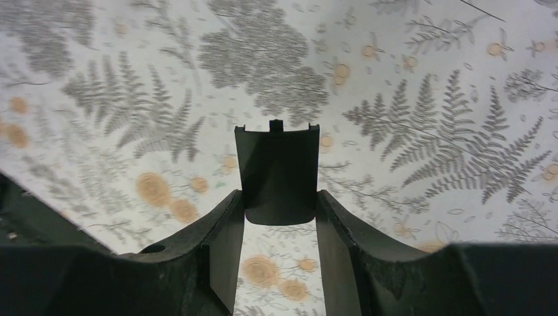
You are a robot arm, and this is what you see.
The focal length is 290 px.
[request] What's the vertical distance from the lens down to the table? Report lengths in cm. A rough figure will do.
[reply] 25 centimetres
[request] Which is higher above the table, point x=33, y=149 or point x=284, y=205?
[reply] Point x=284, y=205
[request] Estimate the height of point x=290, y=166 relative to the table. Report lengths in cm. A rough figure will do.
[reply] 12 centimetres
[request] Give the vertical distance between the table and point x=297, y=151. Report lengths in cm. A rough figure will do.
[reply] 12 centimetres
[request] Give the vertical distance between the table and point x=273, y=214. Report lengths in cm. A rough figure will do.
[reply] 12 centimetres
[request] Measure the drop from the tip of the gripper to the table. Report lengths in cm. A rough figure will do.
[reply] 11 centimetres
